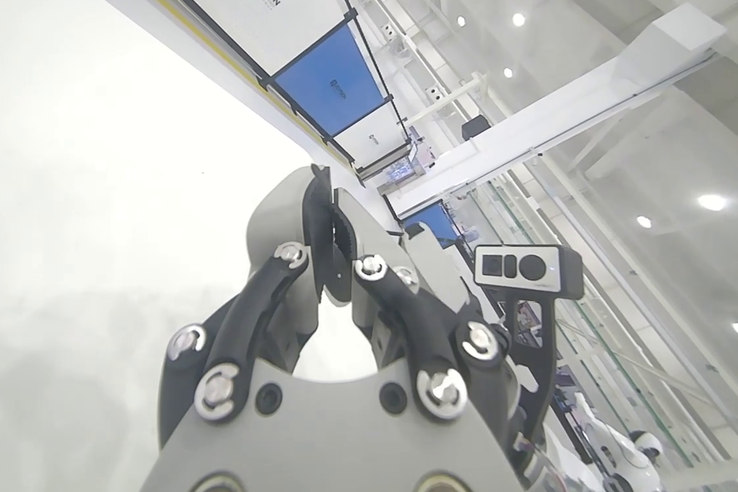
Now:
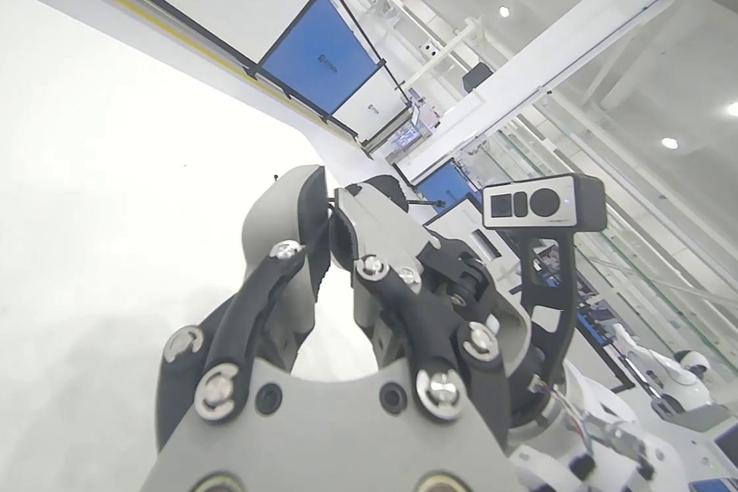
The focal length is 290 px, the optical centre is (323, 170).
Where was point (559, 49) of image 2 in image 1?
[554, 117]
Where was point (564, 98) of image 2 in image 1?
[552, 162]
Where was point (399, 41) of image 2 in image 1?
[407, 80]
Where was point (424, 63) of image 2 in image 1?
[428, 105]
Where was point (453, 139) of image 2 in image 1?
[444, 181]
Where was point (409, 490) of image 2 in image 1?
on the gripper
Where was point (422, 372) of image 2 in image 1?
on the gripper
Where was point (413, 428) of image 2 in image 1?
on the gripper
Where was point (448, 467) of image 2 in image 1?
on the gripper
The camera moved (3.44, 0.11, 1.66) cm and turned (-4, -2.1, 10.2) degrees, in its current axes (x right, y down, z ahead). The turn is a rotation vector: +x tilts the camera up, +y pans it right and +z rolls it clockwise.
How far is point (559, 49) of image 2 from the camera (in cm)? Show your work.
Same point in image 1: (554, 117)
Lens distortion: small
Without the rotation = (554, 117) rotated by (4, 2.1, -10.2) degrees = (561, 50)
Disparity in x = 561 - 559 = 2 px, too small to triangulate
Depth by eye ~ 233.7 cm
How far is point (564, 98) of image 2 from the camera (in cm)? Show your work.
Same point in image 1: (552, 162)
Lens distortion: small
Without the rotation = (552, 162) rotated by (4, 2.1, -10.2) degrees = (565, 98)
Disparity in x = 565 - 564 = 1 px, too small to triangulate
Depth by eye ~ 364.6 cm
